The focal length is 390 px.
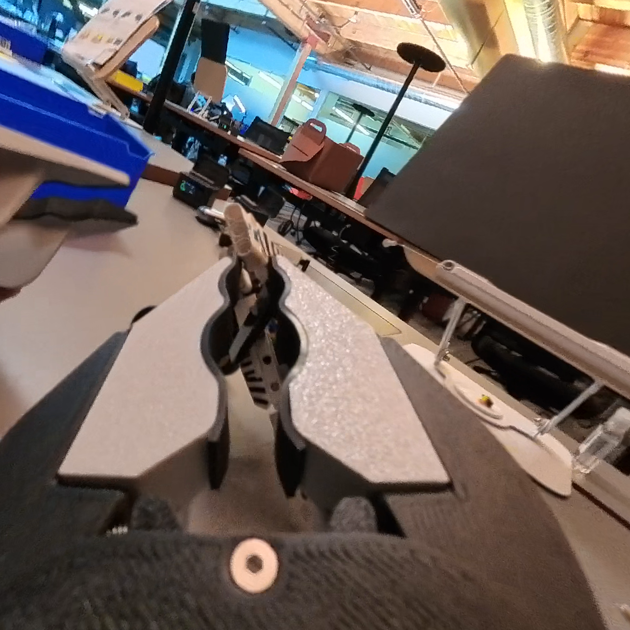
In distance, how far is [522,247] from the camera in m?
0.452

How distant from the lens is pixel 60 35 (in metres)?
4.043

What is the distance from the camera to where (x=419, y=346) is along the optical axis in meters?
0.667

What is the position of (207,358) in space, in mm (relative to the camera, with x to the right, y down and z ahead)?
(-25, 9, 86)

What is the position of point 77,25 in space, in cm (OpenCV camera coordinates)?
(-292.1, -356.0, 424.2)

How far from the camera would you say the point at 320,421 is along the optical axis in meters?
0.076

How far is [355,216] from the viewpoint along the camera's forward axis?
6.440 ft

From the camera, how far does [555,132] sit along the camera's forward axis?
1.591ft

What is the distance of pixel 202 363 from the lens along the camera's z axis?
0.084 meters

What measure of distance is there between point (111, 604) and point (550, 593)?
0.055m

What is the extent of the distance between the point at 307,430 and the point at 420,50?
3584mm

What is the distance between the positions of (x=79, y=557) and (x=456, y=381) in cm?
56.0

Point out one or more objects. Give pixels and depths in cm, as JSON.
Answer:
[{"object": "model", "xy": [254, 311], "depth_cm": 15.9}]

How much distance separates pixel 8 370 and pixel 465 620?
24.7cm

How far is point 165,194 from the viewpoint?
2.323 ft
